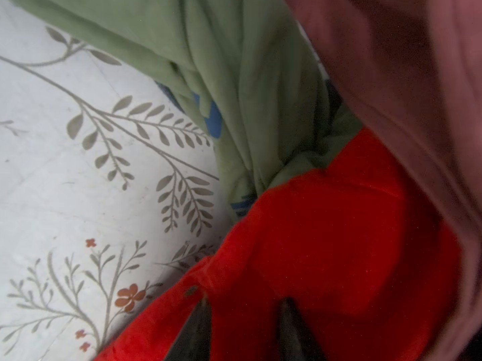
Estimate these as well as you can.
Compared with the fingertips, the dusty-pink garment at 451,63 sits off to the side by 0.049m right.
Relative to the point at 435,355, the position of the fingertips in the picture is higher.
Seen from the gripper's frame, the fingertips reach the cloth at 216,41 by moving 0.010m left, 0.093m up and 0.036m forward.
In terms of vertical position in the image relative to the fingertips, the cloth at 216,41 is further up.
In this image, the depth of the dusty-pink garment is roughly 0.052m.
